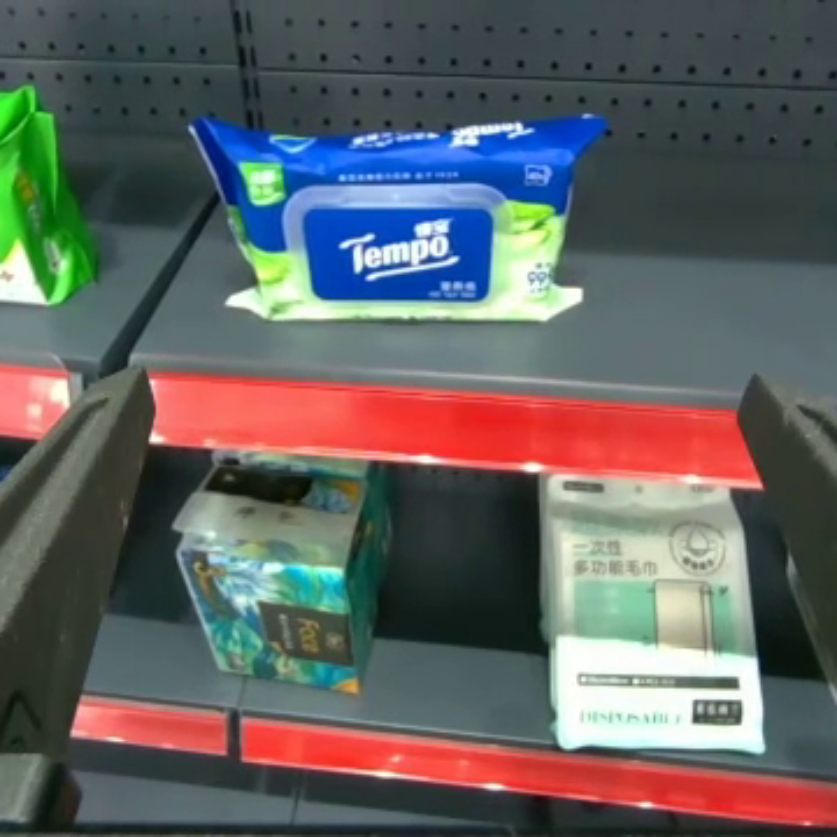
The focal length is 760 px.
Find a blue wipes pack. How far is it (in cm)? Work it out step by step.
Position in the image: (398, 224)
Opposite edges: (229, 220), (566, 218)
Span in the image = √((566 - 229)² + (220 - 218)²) = 337 px
Real span ≈ 17.7 cm
Depth = focal length · real span / span in the image = 760 · 17.7 / 337 = 39.9 cm
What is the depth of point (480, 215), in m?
0.383
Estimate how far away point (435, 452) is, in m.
0.406
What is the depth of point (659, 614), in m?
0.669
